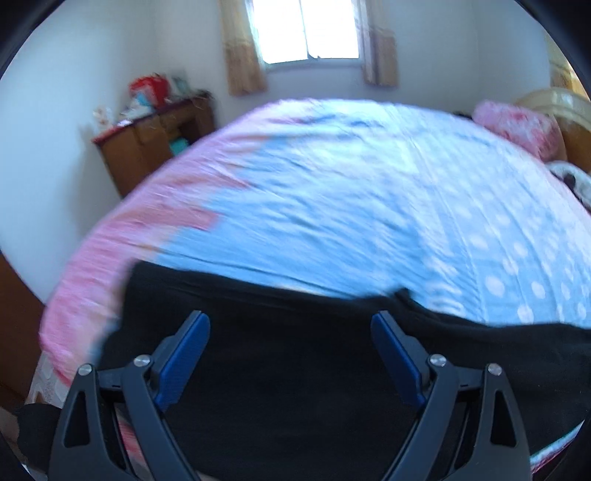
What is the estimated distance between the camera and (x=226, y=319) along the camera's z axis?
17.2 centimetres

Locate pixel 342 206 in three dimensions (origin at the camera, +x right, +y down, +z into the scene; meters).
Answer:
(0.075, -0.065, 0.306)

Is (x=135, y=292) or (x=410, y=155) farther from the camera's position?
(x=410, y=155)

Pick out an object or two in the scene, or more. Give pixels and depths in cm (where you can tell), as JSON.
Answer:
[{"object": "curtained window", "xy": [310, 29]}, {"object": "black pants", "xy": [295, 370], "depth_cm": 14.4}, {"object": "wooden dresser", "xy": [147, 136], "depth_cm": 130.8}]

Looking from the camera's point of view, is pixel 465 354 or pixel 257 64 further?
pixel 257 64

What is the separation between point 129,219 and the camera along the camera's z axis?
32.9 cm

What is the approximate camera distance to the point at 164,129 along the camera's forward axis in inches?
58.51

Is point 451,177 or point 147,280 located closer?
point 147,280

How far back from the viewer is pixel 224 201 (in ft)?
1.121

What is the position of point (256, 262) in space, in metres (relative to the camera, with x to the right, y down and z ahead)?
(-0.034, 0.010, 0.238)

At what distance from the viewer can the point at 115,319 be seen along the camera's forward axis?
187 millimetres

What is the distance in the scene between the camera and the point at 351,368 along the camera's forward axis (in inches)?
5.60

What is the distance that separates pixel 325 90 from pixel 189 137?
1.438m

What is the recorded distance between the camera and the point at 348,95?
173.2 cm

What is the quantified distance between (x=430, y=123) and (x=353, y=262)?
888mm

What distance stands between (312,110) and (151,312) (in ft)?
3.235

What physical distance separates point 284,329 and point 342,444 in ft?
0.320

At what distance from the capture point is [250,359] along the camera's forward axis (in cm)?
15.0
